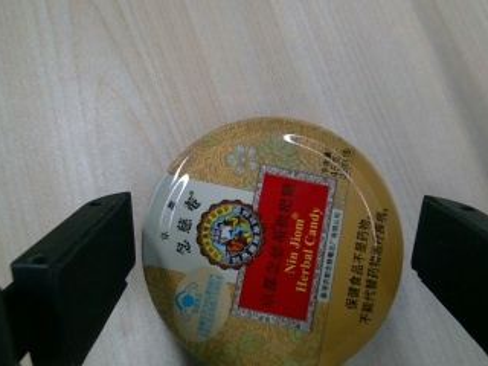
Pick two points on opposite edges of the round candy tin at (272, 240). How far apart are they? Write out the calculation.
Actual size ~ 6.9 cm
Edges: (144, 240), (401, 240)
Apparent size = 401 - 144 = 257 px
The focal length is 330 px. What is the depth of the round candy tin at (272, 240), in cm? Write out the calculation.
Distance from the camera = focal length * actual size / apparent size = 330 * 6.9 / 257 = 8.9 cm
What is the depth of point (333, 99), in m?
0.12
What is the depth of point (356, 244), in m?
0.09
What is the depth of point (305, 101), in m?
0.12
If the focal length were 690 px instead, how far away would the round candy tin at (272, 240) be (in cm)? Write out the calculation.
Distance from the camera = focal length * actual size / apparent size = 690 * 6.9 / 257 = 18.5 cm
